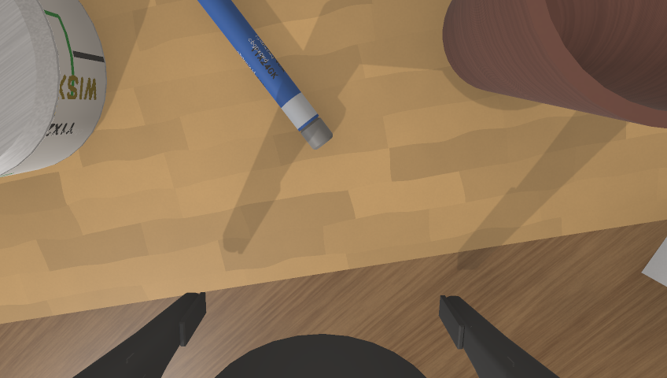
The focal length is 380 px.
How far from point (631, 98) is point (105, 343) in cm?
22.4

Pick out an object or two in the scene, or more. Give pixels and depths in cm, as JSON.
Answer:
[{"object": "pen", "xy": [268, 71], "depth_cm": 14.5}]

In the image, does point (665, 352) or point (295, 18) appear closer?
point (295, 18)

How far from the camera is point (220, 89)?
0.157 metres

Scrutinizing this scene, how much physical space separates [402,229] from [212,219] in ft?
0.275

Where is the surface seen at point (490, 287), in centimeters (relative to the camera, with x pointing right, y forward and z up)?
(7.1, 17.3, -4.5)

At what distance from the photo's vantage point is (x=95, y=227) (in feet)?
0.562

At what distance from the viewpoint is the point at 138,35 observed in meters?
0.153

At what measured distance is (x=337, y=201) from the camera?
0.544 ft

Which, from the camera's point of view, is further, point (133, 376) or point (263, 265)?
point (263, 265)

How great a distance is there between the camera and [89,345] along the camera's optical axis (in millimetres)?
184

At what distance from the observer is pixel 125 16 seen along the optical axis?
152mm

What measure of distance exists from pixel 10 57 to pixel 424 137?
5.81 inches

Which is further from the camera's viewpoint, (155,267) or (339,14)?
(155,267)

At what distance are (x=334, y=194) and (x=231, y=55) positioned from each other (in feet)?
0.232

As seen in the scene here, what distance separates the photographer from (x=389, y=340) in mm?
180

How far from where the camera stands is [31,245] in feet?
0.570

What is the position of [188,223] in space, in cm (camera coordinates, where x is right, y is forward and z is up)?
(-6.5, 17.0, -1.5)
